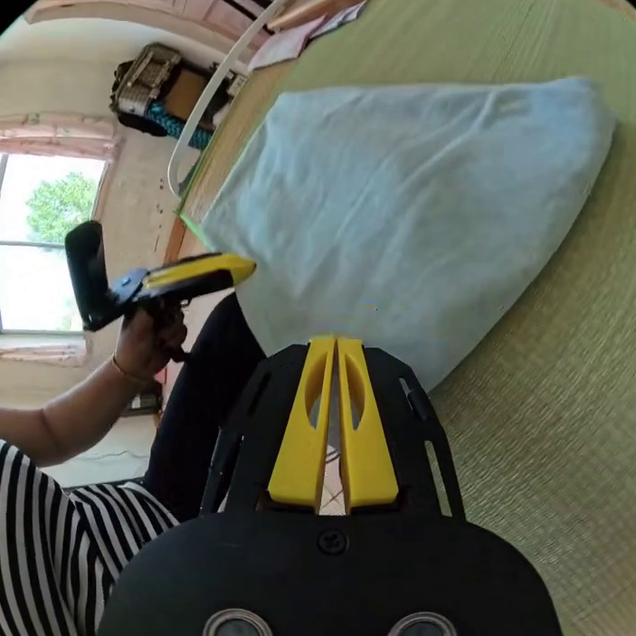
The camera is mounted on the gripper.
Range to the point at 383,164, in millimetres?
203
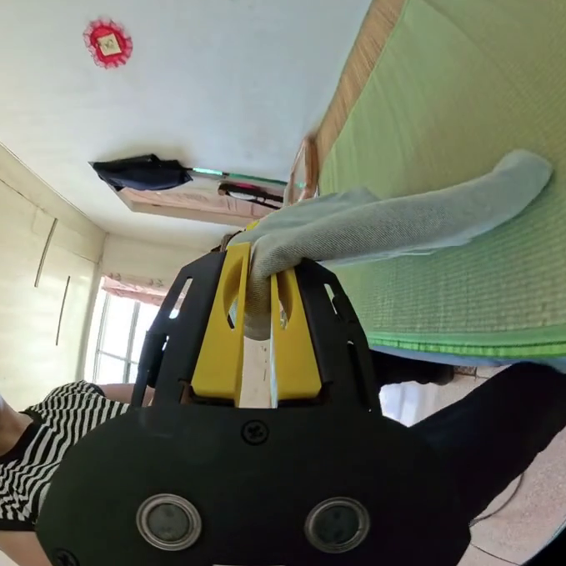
Range to the point at 60,163, in millimetres?
1530
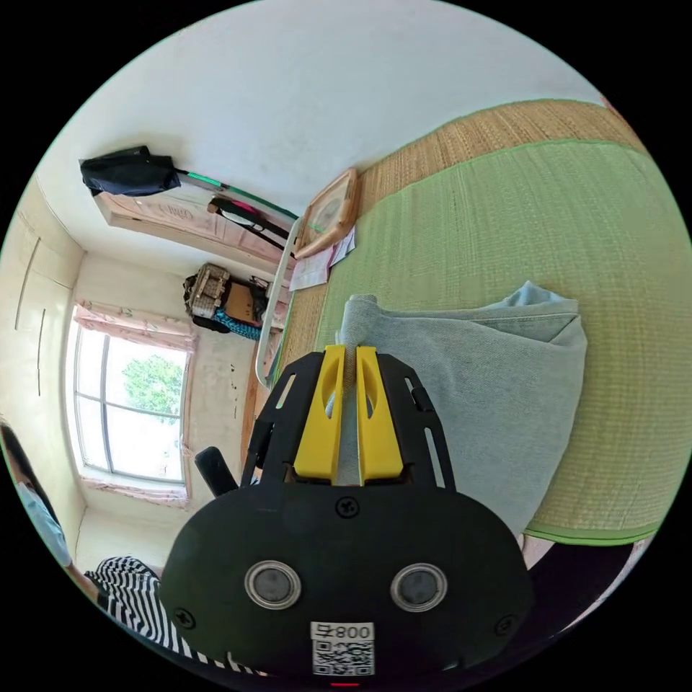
Range to the point at 211,228, in millimetres?
1431
